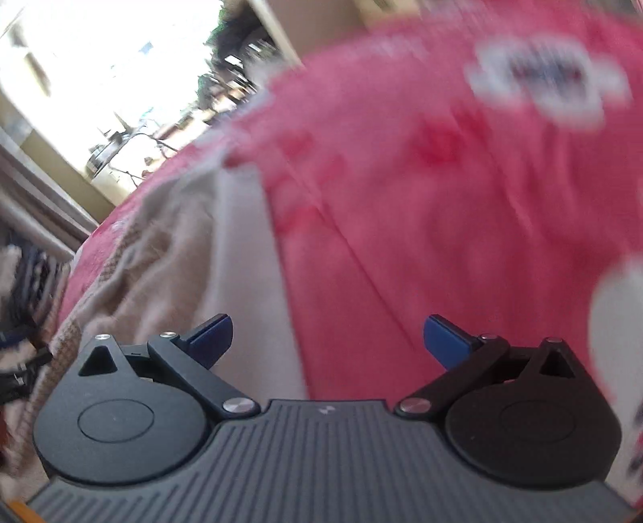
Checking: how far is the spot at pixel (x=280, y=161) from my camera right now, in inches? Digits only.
14.0
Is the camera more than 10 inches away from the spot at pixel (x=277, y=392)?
no
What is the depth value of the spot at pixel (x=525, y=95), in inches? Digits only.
9.0
